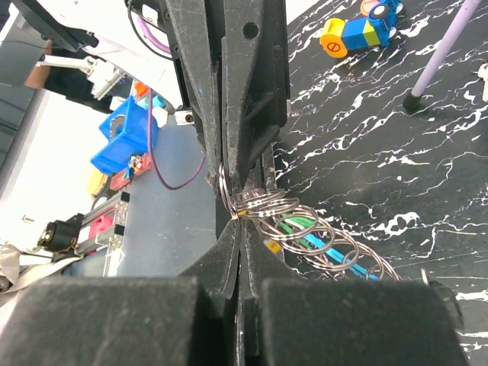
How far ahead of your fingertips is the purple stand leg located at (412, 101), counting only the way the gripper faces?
Still 0.273 meters.

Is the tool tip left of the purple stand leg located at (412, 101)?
yes

